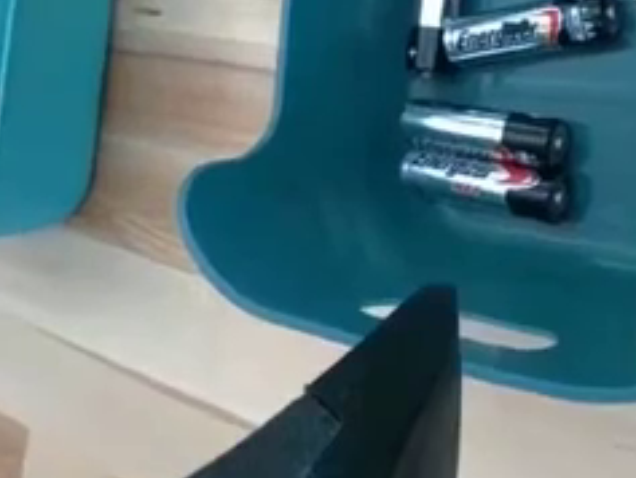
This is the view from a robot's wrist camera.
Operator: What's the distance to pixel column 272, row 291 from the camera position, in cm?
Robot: I'd say 20.5 centimetres.
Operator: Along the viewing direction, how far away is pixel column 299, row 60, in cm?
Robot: 23.4 centimetres from the camera.
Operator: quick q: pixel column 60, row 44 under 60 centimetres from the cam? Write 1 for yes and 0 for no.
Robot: 1
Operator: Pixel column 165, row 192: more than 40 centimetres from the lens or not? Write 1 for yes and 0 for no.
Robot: 0
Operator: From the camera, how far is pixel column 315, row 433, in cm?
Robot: Close to 7.0 centimetres.
